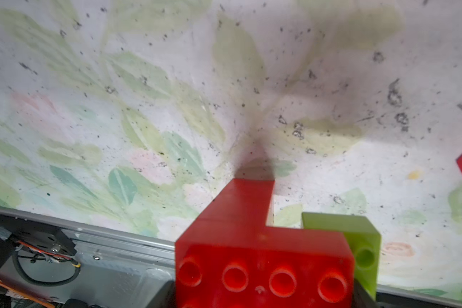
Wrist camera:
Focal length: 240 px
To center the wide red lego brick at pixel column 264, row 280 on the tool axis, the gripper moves 0.0 inches to the right and 0.5 inches up.
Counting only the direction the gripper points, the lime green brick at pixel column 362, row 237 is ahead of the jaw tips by 0.8 inches.
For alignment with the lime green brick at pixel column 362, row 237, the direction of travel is right.
